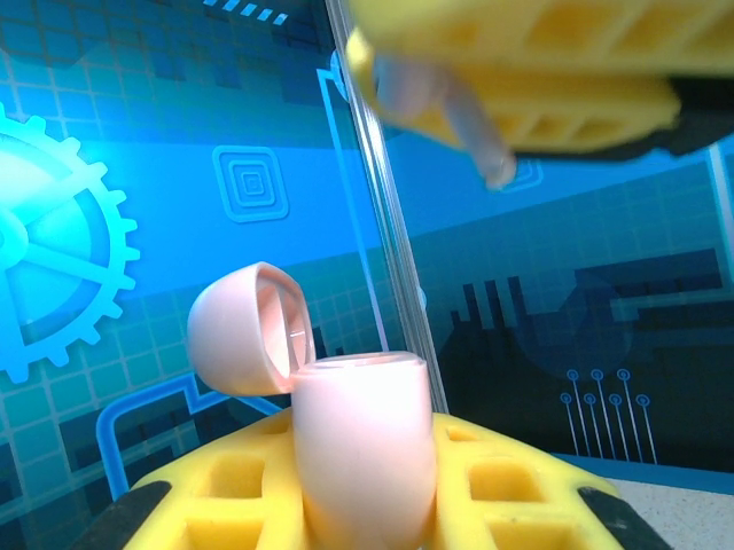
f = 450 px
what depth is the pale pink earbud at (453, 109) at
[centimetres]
8 centimetres
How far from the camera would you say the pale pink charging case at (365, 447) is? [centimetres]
6 centimetres
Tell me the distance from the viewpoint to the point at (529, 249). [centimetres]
72 centimetres
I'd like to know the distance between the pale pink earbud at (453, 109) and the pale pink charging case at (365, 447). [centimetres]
6 centimetres
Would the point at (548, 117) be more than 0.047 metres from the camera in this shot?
yes
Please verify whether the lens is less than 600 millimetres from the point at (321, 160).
no
